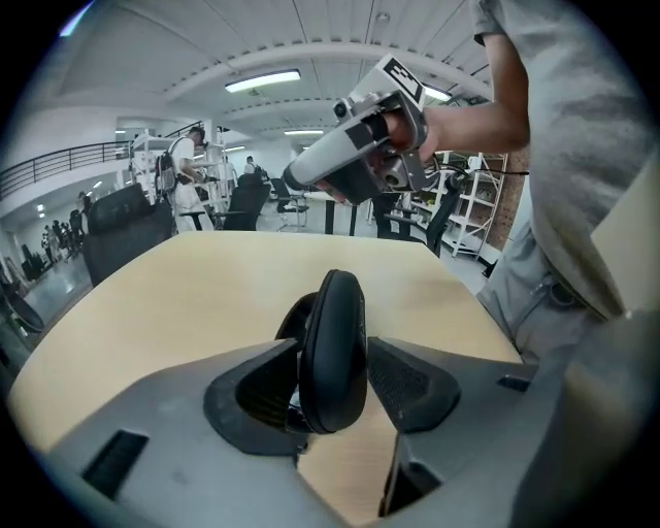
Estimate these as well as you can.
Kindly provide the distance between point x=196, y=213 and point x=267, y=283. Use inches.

54.2

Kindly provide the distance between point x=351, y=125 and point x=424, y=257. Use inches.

16.0

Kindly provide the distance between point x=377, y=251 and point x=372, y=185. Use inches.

11.1

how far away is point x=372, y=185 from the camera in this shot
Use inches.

6.6

